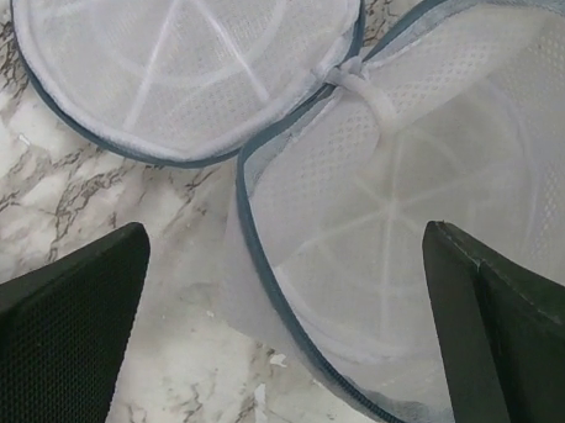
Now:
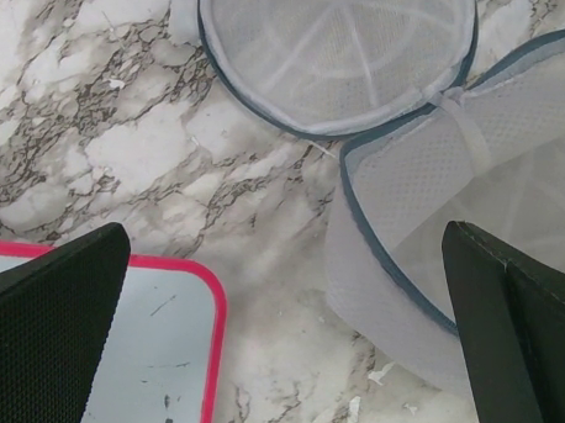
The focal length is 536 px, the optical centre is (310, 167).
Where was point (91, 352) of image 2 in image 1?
on the gripper
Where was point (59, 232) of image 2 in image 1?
out of view
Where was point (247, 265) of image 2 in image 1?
hidden
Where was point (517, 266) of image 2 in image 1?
on the gripper
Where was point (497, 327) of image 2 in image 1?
on the gripper
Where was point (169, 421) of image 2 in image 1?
out of view
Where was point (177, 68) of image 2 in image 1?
out of view
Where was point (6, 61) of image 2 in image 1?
out of view
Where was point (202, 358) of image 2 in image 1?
hidden
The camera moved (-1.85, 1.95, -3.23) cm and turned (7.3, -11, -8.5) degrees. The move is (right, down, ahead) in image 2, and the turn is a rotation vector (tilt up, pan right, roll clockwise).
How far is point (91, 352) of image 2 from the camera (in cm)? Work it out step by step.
Match in image 1: it moves with the camera, so can't triangulate
Estimated depth ~ 12.4 cm
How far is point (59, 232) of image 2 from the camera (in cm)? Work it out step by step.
Match in image 1: out of view, so can't triangulate
Estimated depth ~ 29.8 cm
